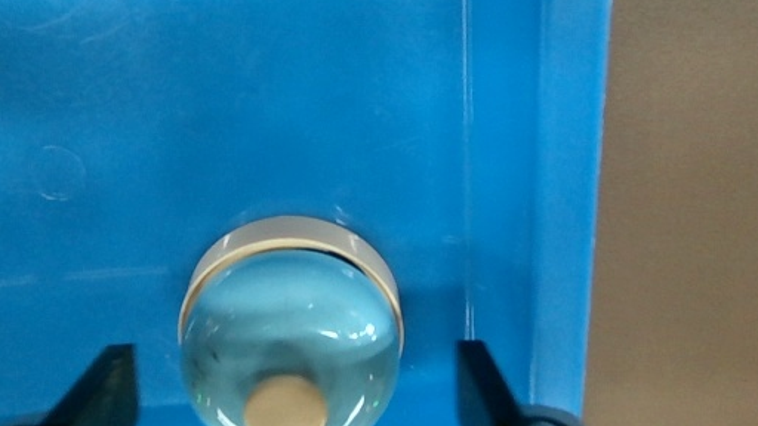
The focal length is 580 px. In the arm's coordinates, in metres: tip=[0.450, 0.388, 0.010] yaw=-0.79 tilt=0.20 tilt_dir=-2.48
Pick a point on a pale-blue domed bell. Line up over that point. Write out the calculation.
Pale-blue domed bell: at (292, 340)
Where the gripper would land: (295, 355)
Offset right in the picture ≈ 0.001 m
Offset up in the picture ≈ 0.021 m
Picture right, in the arm's axes = (cos(yaw), sin(yaw)) = (cos(-0.79), sin(-0.79)) = (0.704, -0.710)
Picture up, in the arm's axes = (-sin(yaw), cos(yaw)) = (0.710, 0.704)
Move = offset right × picture right + offset up × picture up = 0.001 × (0.704, -0.710) + 0.021 × (0.710, 0.704) = (0.016, 0.014) m
New position = tip + move = (0.450, 0.388) + (0.016, 0.014) = (0.466, 0.402) m
Distance to move = √(0.016² + 0.014²) = 0.021 m
Already lined up (within 0.02 m)? 0.021 ≥ 0.02, so no
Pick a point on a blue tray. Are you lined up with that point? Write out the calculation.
Blue tray: at (79, 86)
Where the gripper would land: (295, 355)
Offset right in the picture ≈ -0.056 m
Offset up in the picture ≈ 0.077 m
Picture right, in the arm's axes = (cos(yaw), sin(yaw)) = (cos(-0.79), sin(-0.79)) = (0.704, -0.710)
Picture up, in the arm's axes = (-sin(yaw), cos(yaw)) = (0.710, 0.704)
Move = offset right × picture right + offset up × picture up = -0.056 × (0.704, -0.710) + 0.077 × (0.710, 0.704) = (0.015, 0.094) m
New position = tip + move = (0.450, 0.388) + (0.015, 0.094) = (0.465, 0.482) m
Distance to move = √(0.015² + 0.094²) = 0.095 m
Lined up (within 0.02 m)? 0.095 ≥ 0.02, so no
